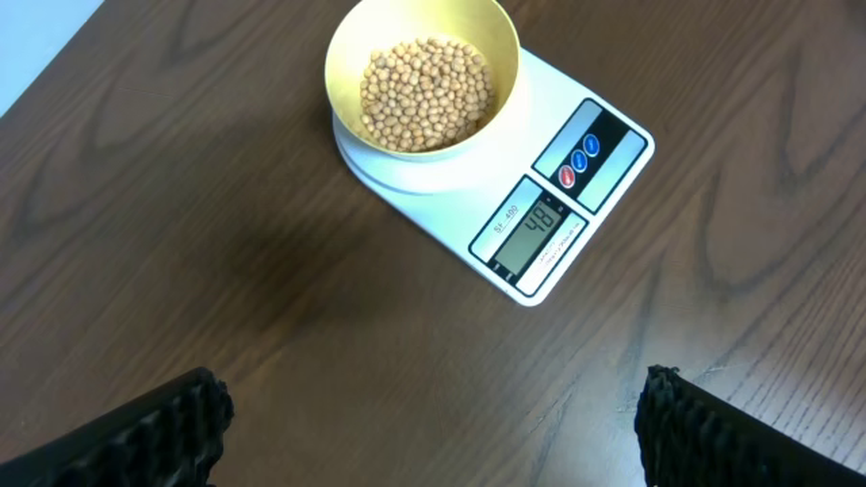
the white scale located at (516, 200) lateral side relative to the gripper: right
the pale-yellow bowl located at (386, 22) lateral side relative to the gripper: left
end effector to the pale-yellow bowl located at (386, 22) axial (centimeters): 26
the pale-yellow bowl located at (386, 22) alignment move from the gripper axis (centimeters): left: 3, up: 8
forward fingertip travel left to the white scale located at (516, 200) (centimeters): 21
